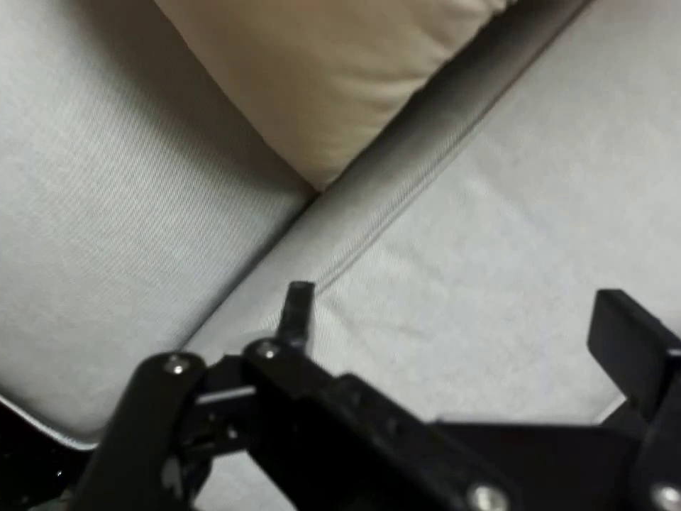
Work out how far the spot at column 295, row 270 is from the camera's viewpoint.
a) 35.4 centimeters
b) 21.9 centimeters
a) 35.4 centimeters
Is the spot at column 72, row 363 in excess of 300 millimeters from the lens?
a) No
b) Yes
b) Yes
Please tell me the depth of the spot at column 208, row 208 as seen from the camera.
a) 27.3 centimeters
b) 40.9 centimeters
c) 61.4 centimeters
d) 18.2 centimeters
b) 40.9 centimeters
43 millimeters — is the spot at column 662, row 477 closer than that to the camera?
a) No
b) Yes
a) No
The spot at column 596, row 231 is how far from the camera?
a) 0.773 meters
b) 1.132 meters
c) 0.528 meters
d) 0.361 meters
d) 0.361 meters
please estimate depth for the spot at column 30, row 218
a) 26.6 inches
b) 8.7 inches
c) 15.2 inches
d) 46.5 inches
c) 15.2 inches
